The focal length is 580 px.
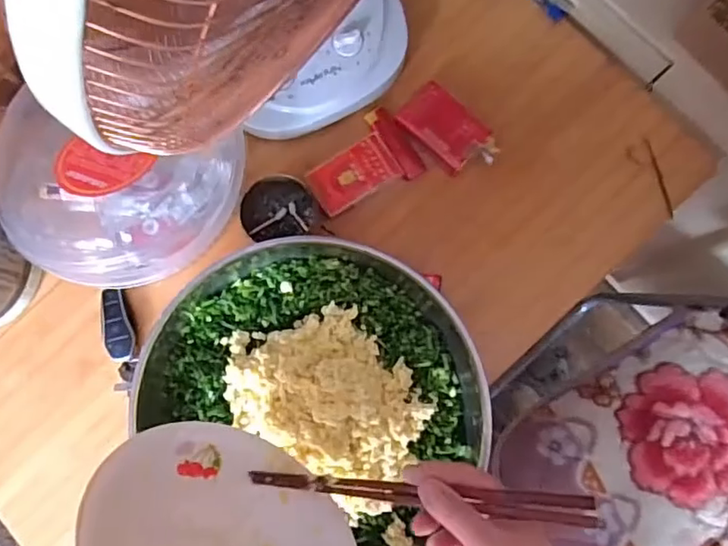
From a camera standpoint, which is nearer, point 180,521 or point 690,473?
point 180,521

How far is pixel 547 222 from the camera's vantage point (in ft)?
2.02

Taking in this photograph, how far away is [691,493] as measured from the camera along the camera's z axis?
27.01 inches

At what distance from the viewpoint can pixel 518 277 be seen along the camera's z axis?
0.61 metres

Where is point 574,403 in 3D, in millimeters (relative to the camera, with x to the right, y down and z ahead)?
(246, 154, 702)

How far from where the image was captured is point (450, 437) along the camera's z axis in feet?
1.74

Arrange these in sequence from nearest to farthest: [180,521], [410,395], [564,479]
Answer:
[180,521]
[410,395]
[564,479]

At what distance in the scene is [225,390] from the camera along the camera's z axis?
52.9 centimetres

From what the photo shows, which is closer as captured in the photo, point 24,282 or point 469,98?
point 24,282

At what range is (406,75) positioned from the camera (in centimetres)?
62.7

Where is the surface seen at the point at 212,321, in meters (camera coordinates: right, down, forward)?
(-0.146, 0.047, 0.549)

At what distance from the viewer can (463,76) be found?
24.59 inches

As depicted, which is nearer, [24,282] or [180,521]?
[180,521]

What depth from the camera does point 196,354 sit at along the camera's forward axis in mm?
544

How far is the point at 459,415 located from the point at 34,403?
43.7cm

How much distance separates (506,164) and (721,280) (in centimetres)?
43.4

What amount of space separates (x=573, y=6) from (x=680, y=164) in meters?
0.20

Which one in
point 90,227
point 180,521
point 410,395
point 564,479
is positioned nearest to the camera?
point 180,521

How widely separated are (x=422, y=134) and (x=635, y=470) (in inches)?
17.73

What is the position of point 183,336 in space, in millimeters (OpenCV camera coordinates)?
(-174, 61, 545)

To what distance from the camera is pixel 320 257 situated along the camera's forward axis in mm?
550

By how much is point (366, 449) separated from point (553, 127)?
382 mm

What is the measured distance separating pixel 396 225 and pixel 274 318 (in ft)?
0.52
